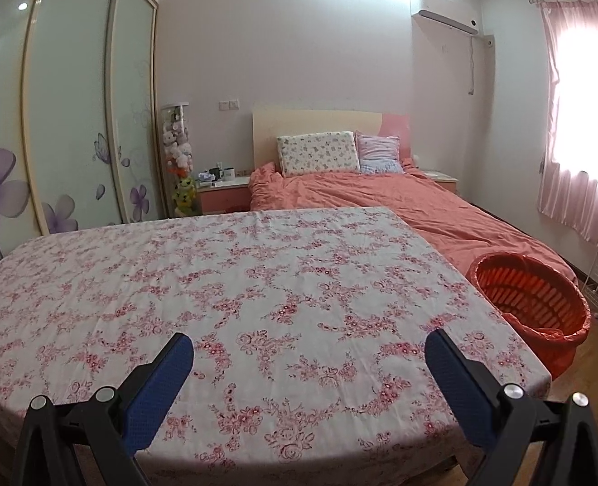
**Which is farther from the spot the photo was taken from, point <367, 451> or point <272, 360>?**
Point <272, 360> is the farther one.

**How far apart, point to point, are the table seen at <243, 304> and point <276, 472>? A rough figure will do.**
That's roughly 22 cm.

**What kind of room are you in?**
I am in a bedroom.

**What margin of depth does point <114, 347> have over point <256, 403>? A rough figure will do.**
About 5 cm further away.

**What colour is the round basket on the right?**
Red

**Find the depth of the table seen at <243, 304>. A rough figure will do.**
Its depth is about 35 cm.

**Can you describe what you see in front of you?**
A broad surface covered with a white cloth with a pink and red floral pattern fills the foreground, with a bed with coral bedding and pillows behind it. Sliding doors decorated with purple flowers and butterflies are on the left, and a red basket and a window with pink curtains are on the right. An air conditioner is mounted high on the wall.

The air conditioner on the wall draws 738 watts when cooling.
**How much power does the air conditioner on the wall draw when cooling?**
It draws 738 watts when cooling.

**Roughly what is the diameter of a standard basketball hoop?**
About 46 centimetres (18 inches)

